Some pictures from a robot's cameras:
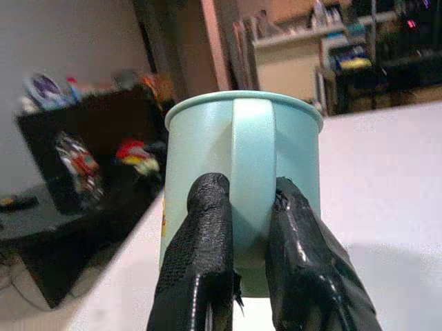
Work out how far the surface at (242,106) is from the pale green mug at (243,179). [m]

0.023 metres

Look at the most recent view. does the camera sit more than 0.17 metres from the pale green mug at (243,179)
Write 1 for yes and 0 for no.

0

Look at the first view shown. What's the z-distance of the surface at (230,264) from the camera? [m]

0.061 metres

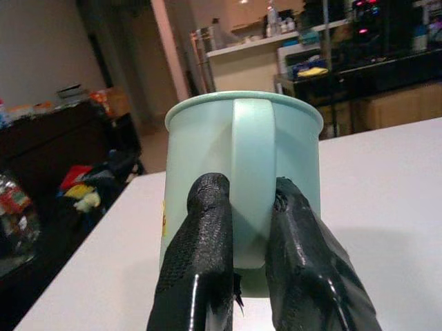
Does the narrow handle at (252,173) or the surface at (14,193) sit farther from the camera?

the surface at (14,193)

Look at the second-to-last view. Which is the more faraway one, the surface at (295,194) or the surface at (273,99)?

the surface at (273,99)

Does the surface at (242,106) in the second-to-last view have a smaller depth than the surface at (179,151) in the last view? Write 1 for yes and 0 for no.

1

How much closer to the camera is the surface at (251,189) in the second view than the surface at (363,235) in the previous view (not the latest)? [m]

0.253 metres

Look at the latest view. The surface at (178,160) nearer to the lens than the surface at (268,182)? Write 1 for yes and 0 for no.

0

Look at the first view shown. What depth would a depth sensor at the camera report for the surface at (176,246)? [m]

0.065 metres

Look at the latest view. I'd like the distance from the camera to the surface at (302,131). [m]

0.117 metres

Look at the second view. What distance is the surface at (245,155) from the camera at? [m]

0.083 metres

